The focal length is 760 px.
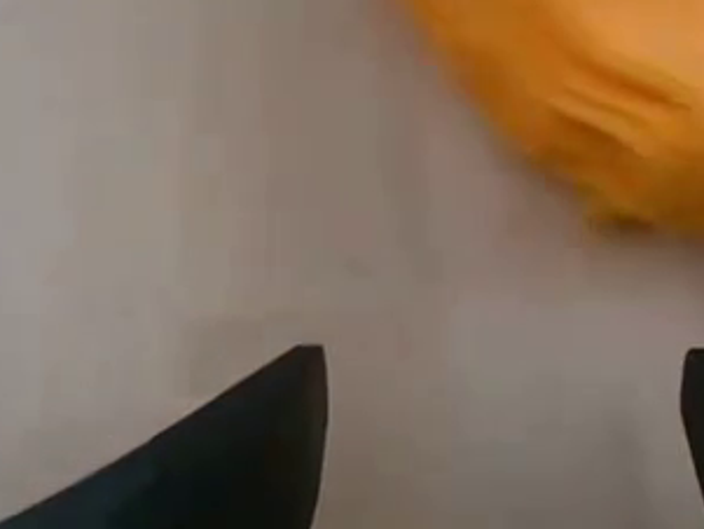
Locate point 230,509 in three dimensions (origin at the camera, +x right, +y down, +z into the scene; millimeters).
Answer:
(-11, 22, 72)

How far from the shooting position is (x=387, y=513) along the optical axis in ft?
0.43

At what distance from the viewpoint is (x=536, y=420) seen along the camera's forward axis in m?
0.13

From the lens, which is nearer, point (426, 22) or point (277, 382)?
point (277, 382)

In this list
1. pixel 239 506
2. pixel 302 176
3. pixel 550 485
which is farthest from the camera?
pixel 302 176

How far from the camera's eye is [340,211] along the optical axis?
0.15 meters

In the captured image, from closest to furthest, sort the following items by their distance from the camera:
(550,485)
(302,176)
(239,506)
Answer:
(239,506) → (550,485) → (302,176)

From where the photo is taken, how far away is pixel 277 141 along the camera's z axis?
153 mm

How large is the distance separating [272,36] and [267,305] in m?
0.06

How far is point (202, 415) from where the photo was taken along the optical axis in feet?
0.28

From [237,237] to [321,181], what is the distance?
0.75 inches

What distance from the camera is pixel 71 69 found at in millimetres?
165

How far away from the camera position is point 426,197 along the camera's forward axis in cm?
14.6

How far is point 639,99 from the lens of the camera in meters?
0.12

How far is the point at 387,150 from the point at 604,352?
2.22 inches

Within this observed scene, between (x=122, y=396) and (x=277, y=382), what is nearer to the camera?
(x=277, y=382)

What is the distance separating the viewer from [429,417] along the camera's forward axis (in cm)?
13.3

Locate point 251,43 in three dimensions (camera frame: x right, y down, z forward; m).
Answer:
(-0.020, -0.046, 0.161)

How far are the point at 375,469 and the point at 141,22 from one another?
0.10m

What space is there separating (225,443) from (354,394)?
61 millimetres

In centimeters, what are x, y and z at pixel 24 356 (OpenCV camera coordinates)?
(-5.9, 1.7, 14.7)
